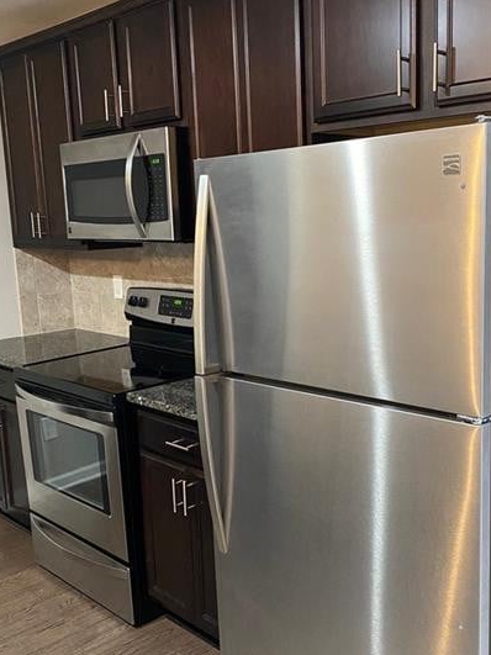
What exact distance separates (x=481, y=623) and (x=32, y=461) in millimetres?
2219

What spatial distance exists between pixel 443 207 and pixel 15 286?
3000 millimetres

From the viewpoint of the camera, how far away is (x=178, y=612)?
2599 mm

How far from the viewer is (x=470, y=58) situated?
1808mm

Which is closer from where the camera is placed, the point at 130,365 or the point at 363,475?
the point at 363,475

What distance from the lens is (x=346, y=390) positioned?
160 centimetres

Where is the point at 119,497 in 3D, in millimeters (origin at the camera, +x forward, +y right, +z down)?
(2656, -468, 633)

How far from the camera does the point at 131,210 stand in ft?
9.13

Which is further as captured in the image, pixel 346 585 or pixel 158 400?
pixel 158 400

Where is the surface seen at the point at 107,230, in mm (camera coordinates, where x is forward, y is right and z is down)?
(3027, -571, -405)

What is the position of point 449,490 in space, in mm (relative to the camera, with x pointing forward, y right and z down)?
(1429, 417, 333)

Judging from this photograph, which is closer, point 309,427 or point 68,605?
point 309,427

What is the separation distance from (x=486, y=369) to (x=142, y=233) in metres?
1.76

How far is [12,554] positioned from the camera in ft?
11.3

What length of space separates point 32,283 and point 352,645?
9.32ft

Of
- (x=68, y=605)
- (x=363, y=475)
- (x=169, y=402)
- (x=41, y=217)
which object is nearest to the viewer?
(x=363, y=475)

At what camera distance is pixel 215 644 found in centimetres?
255

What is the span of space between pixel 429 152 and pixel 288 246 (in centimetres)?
42

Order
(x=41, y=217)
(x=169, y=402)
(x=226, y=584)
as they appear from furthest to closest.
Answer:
(x=41, y=217), (x=169, y=402), (x=226, y=584)

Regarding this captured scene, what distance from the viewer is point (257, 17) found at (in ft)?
7.71

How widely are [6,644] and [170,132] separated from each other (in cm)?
202

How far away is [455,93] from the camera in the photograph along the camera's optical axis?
186cm

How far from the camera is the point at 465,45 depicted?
181 centimetres
